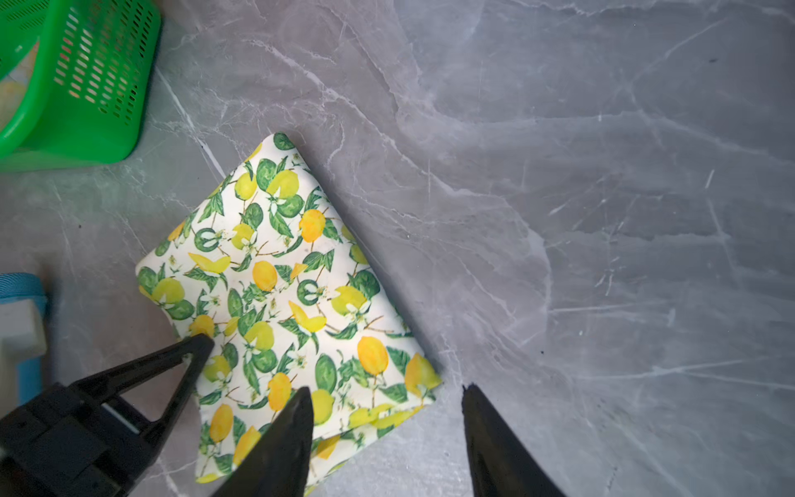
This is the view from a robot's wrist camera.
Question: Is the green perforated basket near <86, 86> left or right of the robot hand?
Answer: The green perforated basket near <86, 86> lies to the gripper's left.

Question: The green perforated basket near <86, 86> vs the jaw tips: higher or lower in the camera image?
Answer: In the camera image, the green perforated basket near <86, 86> appears higher than the jaw tips.

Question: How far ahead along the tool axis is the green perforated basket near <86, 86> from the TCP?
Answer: In the pointing direction, the distance still to close between the jaws and the green perforated basket near <86, 86> is 238 millimeters.

